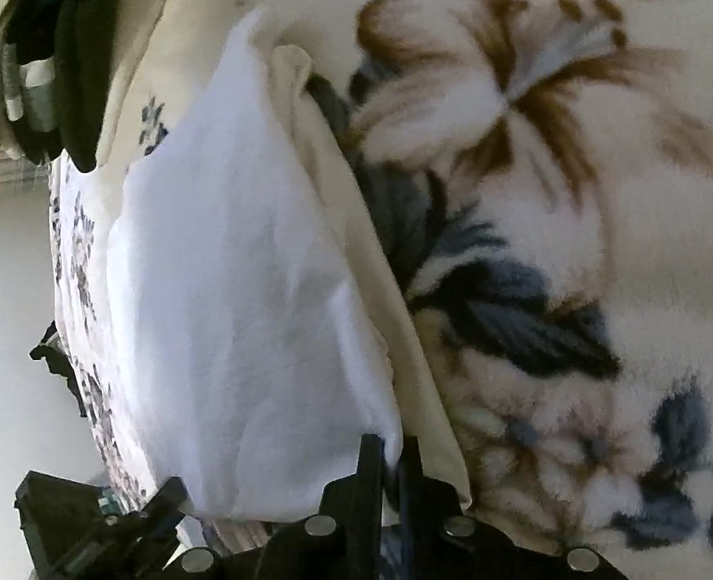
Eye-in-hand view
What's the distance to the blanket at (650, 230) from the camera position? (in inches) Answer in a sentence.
In this image, the depth of the blanket at (650, 230) is roughly 3.2 in.

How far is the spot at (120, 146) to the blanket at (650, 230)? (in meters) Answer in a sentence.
The spot at (120, 146) and the blanket at (650, 230) are 0.465 m apart.

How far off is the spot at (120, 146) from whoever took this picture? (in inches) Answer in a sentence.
The spot at (120, 146) is at a depth of 14.3 in.

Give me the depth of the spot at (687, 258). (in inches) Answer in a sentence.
Relative to the camera, the spot at (687, 258) sits at a depth of 2.9 in.

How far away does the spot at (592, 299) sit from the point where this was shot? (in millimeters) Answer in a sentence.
The distance from the camera to the spot at (592, 299) is 95 mm.

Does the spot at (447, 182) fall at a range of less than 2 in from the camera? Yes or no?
no

